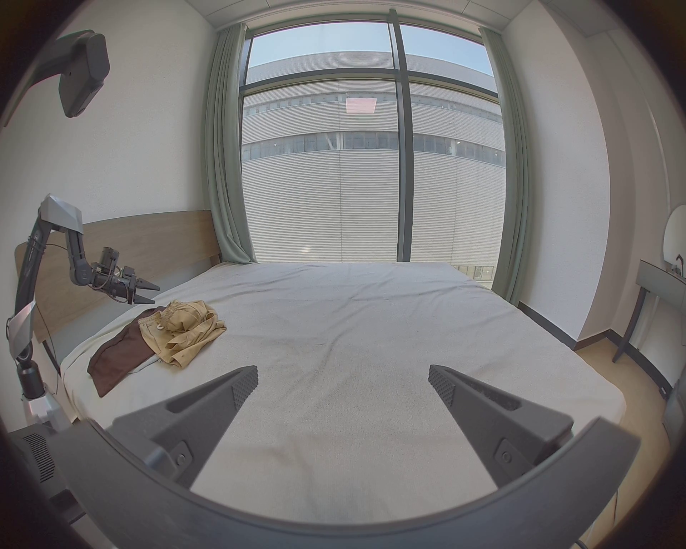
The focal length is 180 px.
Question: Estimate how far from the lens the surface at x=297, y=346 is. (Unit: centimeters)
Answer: About 52 cm

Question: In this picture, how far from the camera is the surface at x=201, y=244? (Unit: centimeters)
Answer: About 126 cm

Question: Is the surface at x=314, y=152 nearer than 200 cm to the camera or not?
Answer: Yes

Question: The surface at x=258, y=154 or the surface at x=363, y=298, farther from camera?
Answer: The surface at x=258, y=154

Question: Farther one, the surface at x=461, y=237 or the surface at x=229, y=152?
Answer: The surface at x=461, y=237

